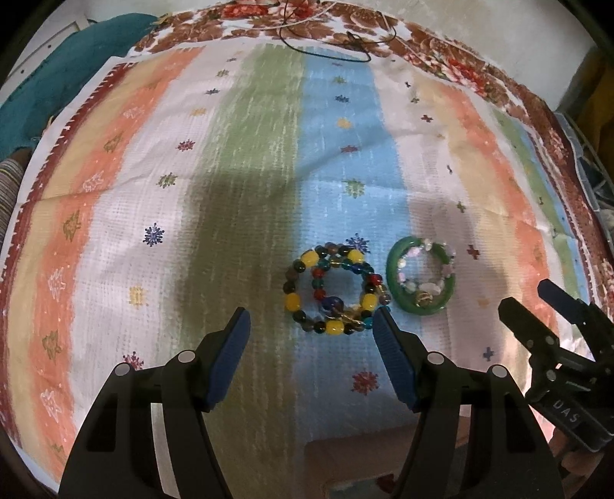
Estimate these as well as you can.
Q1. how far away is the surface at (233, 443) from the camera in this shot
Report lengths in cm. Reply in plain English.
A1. It's about 12.6 centimetres away.

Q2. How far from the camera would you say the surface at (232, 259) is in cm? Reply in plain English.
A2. Maybe 18.4 centimetres.

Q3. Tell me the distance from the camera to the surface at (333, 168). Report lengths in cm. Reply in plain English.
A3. Depth: 23.1 centimetres.

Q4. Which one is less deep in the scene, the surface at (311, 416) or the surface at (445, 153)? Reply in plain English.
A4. The surface at (311, 416) is closest.

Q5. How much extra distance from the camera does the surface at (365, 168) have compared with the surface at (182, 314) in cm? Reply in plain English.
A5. I'd say 7.7 centimetres.

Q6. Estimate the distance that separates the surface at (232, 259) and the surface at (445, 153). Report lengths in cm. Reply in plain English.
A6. Close to 30.2 centimetres.

